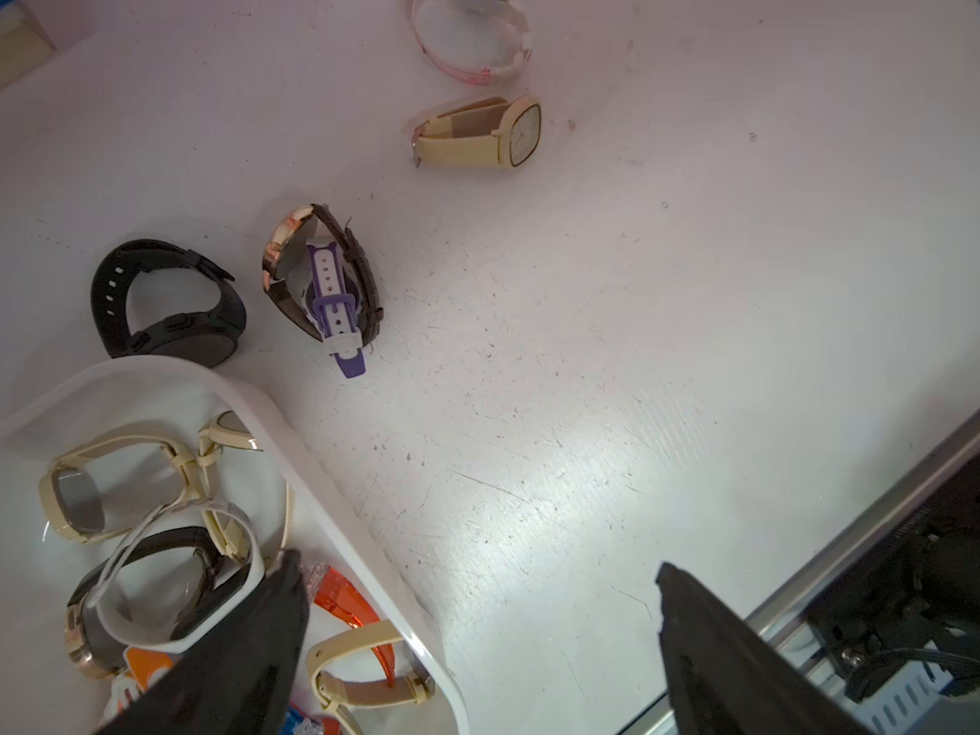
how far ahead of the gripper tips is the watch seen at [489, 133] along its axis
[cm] 20.5 cm
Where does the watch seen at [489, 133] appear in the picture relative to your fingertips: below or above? above
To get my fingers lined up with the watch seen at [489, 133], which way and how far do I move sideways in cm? right by 0.7 cm
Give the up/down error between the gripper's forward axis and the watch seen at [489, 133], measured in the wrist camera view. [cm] up by 9.1 cm
